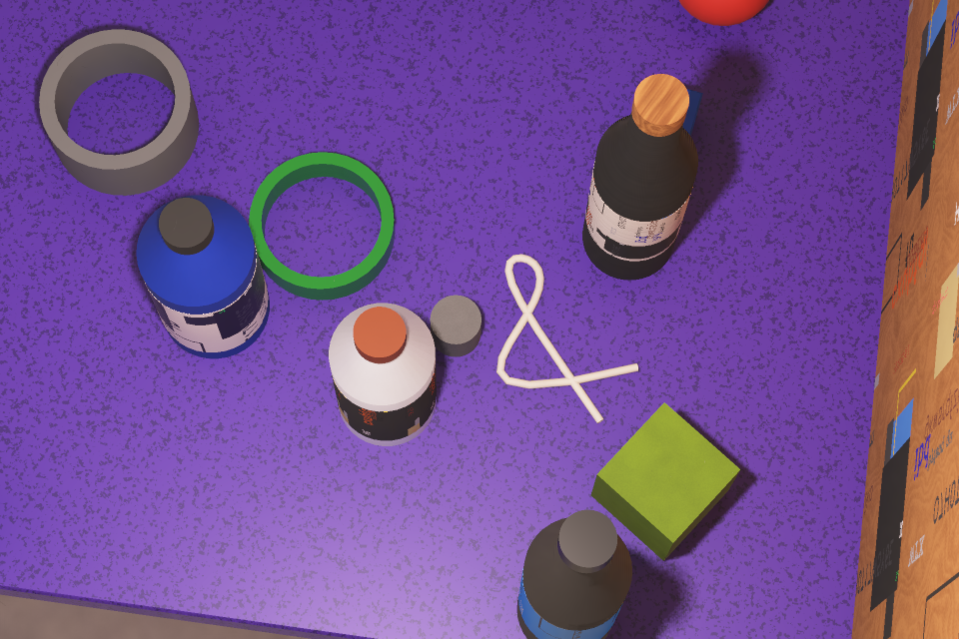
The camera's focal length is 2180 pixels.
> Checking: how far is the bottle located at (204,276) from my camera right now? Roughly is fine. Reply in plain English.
Roughly 1.3 m from the viewpoint.
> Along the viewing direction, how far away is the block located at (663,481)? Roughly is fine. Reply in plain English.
Depth: 1.3 m.
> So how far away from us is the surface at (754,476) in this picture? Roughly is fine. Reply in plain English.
Maybe 1.4 m.
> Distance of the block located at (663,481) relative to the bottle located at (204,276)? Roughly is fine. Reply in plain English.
roughly 0.3 m
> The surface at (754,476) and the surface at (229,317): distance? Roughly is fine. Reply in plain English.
Around 0.3 m, point to point.
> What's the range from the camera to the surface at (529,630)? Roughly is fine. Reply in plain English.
Looks like 1.3 m.
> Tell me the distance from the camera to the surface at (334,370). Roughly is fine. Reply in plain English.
1.3 m or so.
